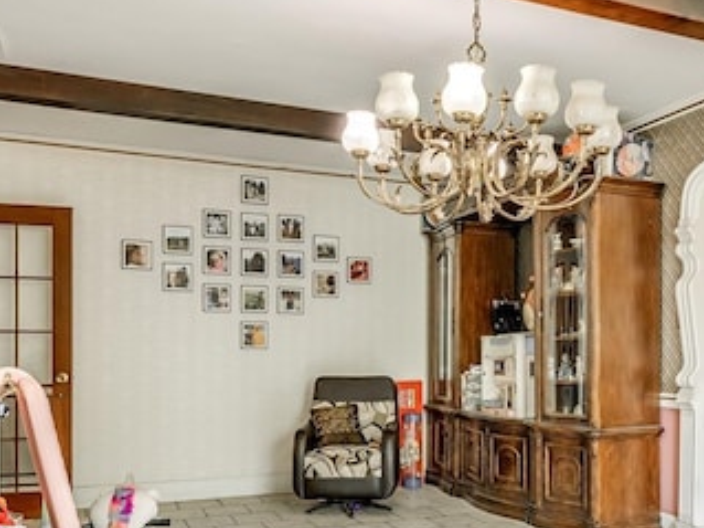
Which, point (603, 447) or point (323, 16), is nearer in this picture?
point (323, 16)

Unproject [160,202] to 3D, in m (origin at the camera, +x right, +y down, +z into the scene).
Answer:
(-1.46, -0.45, 6.14)

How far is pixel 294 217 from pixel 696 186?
323cm

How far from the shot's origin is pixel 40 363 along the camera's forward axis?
567cm

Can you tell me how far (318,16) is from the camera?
361cm

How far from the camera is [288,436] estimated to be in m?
6.28

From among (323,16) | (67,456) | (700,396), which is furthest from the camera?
(67,456)

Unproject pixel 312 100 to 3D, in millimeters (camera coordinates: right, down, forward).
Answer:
(-222, -981, 4850)

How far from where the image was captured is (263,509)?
18.2 feet

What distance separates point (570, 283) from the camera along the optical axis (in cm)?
485

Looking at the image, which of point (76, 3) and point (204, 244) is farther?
point (204, 244)

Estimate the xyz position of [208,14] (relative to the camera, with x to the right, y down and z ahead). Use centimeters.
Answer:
(-62, -110, 365)

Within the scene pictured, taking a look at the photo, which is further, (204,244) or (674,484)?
(204,244)

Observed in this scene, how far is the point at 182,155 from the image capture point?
6.16 m

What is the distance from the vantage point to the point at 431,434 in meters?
6.41

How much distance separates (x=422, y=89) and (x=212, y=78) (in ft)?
3.90

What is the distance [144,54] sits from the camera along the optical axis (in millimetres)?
4204

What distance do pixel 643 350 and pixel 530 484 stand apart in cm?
119

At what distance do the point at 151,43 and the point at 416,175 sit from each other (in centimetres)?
150

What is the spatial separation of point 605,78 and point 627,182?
2.45ft

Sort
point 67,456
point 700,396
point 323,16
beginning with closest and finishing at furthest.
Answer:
point 323,16 → point 700,396 → point 67,456

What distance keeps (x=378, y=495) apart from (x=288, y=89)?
275cm

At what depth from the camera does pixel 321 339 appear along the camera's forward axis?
21.1ft
